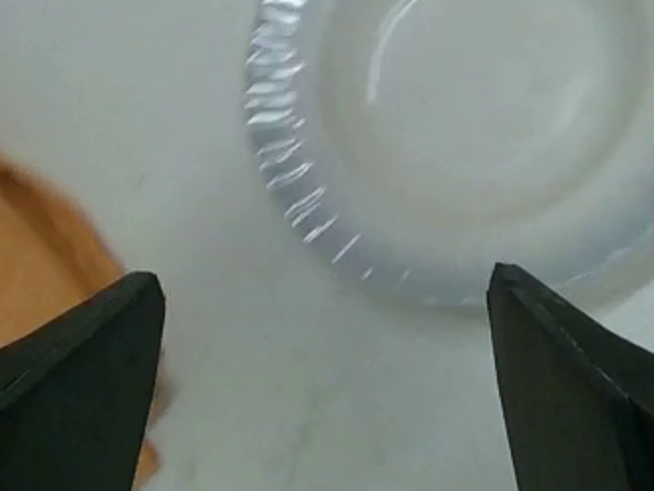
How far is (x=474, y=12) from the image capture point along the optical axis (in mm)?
317

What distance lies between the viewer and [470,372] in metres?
0.30

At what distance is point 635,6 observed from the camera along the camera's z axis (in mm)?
289

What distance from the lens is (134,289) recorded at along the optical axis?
0.438 feet

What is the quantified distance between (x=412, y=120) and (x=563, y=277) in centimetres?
8.9

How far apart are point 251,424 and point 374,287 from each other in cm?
7.9

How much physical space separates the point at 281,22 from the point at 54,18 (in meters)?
0.14

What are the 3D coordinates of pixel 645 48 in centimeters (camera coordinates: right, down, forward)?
(11.9, -7.4, 28.6)

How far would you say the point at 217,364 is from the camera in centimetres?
34.8

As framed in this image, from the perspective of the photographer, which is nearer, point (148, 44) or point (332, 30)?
point (332, 30)

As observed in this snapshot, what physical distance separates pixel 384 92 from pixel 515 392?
221mm

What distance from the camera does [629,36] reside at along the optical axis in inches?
11.37

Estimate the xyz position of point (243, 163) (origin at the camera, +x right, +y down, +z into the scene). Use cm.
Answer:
(-3.7, -3.7, 35.5)

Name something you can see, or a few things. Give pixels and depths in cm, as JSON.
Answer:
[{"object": "dish", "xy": [493, 60], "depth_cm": 31.1}]

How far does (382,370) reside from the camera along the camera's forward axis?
316mm

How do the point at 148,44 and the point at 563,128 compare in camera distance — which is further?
the point at 148,44

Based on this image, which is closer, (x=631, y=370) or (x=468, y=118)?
(x=631, y=370)

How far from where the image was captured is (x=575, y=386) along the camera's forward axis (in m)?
0.09
